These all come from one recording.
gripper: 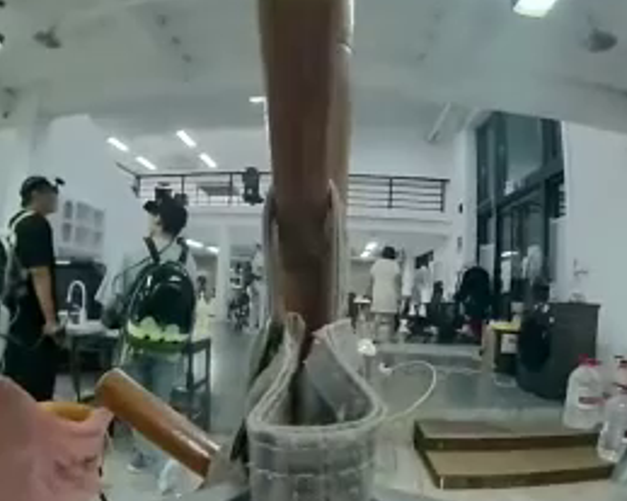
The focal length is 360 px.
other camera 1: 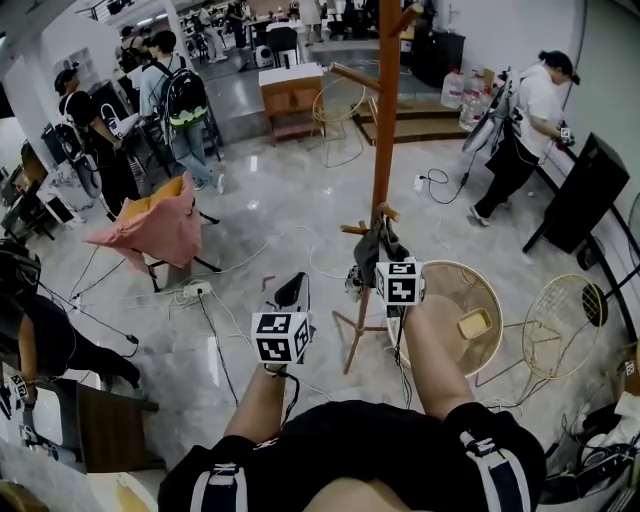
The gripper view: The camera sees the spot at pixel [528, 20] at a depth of 2.3 metres.
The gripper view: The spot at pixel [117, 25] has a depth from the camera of 2.5 metres.
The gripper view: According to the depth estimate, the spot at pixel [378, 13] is 2.5 metres from the camera.
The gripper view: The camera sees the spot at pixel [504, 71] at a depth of 3.0 metres.
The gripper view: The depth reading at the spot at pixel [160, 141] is 6.2 metres.
